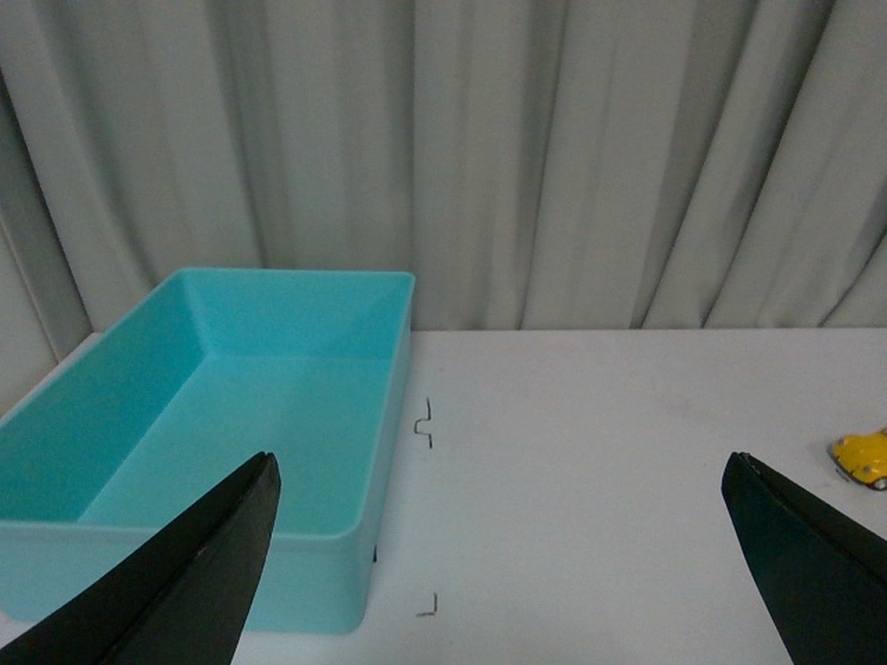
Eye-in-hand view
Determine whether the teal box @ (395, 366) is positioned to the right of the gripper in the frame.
no
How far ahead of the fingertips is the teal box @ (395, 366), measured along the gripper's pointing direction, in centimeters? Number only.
26.7
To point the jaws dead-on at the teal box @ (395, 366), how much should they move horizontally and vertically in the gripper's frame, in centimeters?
4.3 left; 15.2 down
